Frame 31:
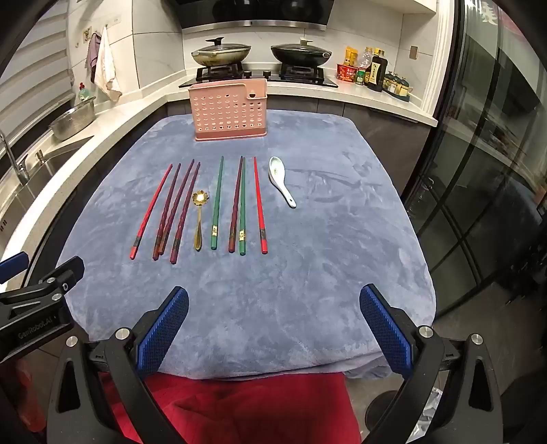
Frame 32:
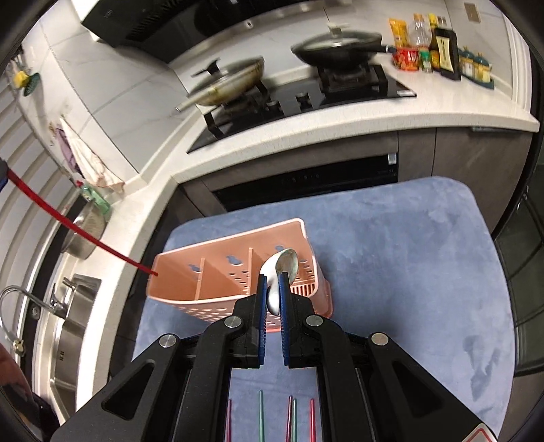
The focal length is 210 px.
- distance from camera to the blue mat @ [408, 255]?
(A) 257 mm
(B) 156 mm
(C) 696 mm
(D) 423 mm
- (A) 257 mm
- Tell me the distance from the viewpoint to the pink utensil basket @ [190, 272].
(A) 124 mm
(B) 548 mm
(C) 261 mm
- (C) 261 mm
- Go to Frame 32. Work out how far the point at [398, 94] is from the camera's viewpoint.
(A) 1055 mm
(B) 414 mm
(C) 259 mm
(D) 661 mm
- (B) 414 mm
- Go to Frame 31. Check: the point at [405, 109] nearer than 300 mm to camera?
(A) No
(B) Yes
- (A) No
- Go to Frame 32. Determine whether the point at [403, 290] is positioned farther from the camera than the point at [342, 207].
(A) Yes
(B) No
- (B) No
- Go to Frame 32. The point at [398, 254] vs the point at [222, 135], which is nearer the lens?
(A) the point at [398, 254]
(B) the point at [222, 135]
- (A) the point at [398, 254]
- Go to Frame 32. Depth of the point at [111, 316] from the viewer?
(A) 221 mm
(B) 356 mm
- (B) 356 mm
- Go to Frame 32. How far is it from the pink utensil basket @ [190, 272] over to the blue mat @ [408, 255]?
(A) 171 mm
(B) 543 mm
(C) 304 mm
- (C) 304 mm
